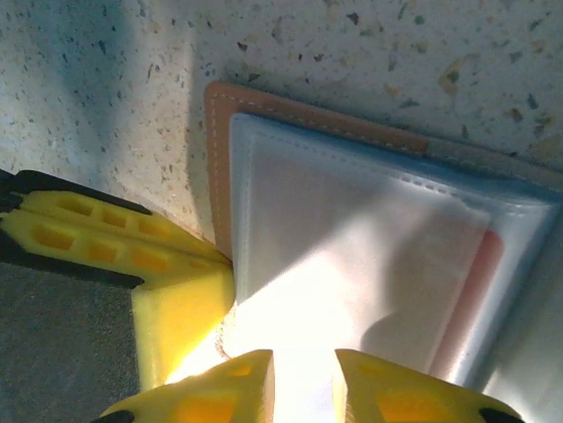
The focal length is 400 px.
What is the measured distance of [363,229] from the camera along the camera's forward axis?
0.077 m

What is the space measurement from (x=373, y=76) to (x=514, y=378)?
0.223ft

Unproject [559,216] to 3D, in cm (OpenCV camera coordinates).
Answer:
(4.8, 0.1, 6.5)

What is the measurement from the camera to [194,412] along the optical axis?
70 millimetres

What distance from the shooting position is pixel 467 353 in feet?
0.241

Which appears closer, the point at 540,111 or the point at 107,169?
the point at 540,111

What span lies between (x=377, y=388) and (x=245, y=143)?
58mm

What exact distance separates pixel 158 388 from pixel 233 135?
0.056 metres

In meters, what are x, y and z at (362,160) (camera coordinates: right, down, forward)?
(0.015, -0.009, 0.073)

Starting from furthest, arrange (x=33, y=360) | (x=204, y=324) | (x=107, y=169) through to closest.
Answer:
(x=107, y=169), (x=204, y=324), (x=33, y=360)

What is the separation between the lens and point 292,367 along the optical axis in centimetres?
11.0

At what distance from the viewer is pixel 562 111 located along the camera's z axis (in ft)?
0.204

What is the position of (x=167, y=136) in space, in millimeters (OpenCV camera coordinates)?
(-37, -24, 130)

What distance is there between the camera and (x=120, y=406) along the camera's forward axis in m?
0.066

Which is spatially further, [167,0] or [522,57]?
[167,0]

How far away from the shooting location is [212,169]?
4.75 inches

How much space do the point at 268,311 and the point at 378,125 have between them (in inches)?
2.28

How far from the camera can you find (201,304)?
0.112 m

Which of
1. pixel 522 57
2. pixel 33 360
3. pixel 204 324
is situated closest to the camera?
pixel 522 57

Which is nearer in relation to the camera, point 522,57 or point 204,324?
point 522,57

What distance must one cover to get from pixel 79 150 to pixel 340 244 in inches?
5.41

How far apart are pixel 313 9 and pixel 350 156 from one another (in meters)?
0.034

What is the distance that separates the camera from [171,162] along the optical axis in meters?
0.133
